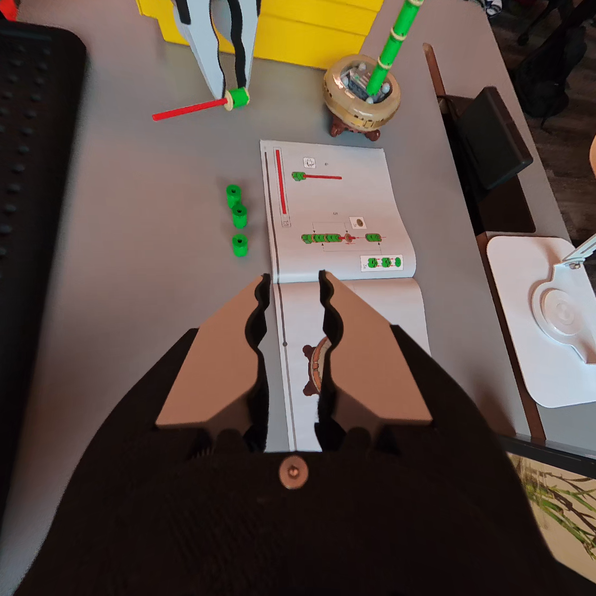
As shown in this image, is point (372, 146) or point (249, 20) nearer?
point (249, 20)

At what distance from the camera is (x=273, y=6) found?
0.988 feet

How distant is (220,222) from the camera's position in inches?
11.15

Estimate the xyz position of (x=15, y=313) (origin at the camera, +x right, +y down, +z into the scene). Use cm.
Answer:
(-23.2, 1.3, 20.6)

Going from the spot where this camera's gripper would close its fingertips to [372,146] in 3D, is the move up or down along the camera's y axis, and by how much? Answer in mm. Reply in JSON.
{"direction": "up", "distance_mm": 204}

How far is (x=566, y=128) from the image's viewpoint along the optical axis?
172.1cm

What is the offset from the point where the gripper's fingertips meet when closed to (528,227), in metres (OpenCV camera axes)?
(0.350, -0.094, 0.224)

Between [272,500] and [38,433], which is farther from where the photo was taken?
[38,433]

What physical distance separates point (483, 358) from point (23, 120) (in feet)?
1.826

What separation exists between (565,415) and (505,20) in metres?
3.052

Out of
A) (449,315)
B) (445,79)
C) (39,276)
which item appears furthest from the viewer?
(445,79)

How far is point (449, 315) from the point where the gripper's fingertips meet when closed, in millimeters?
249

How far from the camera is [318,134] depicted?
345mm

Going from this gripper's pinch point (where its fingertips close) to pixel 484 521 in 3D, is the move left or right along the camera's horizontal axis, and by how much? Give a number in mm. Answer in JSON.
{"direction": "right", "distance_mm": 34}

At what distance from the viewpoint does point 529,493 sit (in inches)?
8.39

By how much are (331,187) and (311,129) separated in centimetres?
9.4

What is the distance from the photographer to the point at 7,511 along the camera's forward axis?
0.616ft

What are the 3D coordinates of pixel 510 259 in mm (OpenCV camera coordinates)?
(297, -54, 349)

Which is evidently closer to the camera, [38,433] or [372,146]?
[38,433]

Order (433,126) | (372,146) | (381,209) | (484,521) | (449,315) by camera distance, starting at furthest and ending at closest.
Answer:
(433,126) > (372,146) > (381,209) > (449,315) > (484,521)

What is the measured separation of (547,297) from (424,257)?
0.176m

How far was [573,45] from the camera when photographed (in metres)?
1.399

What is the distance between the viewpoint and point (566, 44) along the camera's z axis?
141.1 cm

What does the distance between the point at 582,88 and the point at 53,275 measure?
3319 millimetres

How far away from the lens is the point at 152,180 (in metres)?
0.280

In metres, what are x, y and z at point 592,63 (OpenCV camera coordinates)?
(2.386, -1.899, 2.024)
